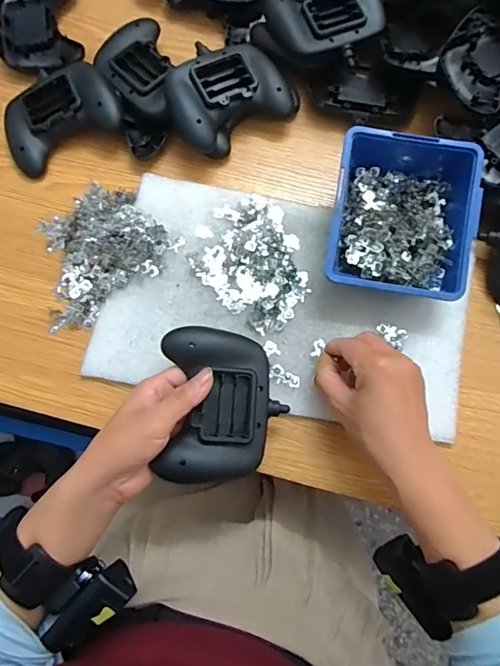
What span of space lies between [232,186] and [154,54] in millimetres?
155

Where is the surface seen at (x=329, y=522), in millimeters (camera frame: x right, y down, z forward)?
(90, 213, 495)

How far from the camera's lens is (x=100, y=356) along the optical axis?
40.4cm

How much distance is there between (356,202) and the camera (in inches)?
16.13

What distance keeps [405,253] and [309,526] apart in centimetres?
29.7

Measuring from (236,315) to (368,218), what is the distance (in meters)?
0.151

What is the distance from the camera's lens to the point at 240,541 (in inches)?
16.53

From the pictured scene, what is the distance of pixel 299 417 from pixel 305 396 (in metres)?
0.024

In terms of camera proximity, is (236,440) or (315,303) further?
(315,303)

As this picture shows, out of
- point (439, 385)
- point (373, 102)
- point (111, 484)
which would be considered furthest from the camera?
point (373, 102)

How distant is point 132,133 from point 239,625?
0.471 meters

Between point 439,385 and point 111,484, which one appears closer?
point 111,484

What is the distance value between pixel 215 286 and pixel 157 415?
0.490 feet

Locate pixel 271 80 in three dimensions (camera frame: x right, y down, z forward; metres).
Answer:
(0.022, -0.252, 0.439)

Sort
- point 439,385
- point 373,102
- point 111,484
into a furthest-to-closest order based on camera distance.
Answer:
point 373,102 → point 439,385 → point 111,484

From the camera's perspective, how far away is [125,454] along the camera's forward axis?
30.9 centimetres

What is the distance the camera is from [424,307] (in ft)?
1.362

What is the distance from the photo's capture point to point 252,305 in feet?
1.359

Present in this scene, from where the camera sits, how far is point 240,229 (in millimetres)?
433

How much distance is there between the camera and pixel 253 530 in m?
0.434

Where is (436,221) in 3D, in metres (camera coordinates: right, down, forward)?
(0.172, -0.103, 0.407)

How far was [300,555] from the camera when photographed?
0.431 metres

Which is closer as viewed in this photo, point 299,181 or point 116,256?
point 116,256
